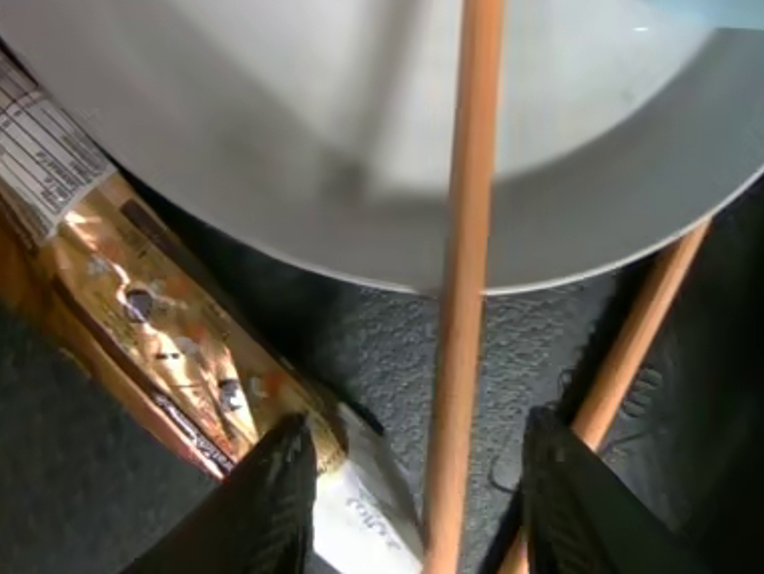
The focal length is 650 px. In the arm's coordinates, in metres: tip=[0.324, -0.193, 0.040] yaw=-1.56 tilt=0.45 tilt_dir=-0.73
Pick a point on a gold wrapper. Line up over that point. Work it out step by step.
Gold wrapper: pixel (83, 281)
Spot straight below the gripper: (347, 338)
Gap right in the image ≈ -0.047 m
Gap up in the image ≈ 0.023 m
Image right, in the arm's axes = (cos(yaw), sin(yaw)) = (cos(-1.56), sin(-1.56)) = (0.011, -1.000)
Image up, in the arm's axes = (-sin(yaw), cos(yaw)) = (1.000, 0.011)
Move = gap right × image right + gap up × image up = -0.047 × (0.011, -1.000) + 0.023 × (1.000, 0.011) = (0.022, 0.047) m
Goal = tip + move = (0.324, -0.193) + (0.022, 0.047) = (0.346, -0.146) m
Length of the move = √(0.022² + 0.047²) = 0.052 m
Already lined up (within 0.02 m)? 0.052 ≥ 0.02, so no
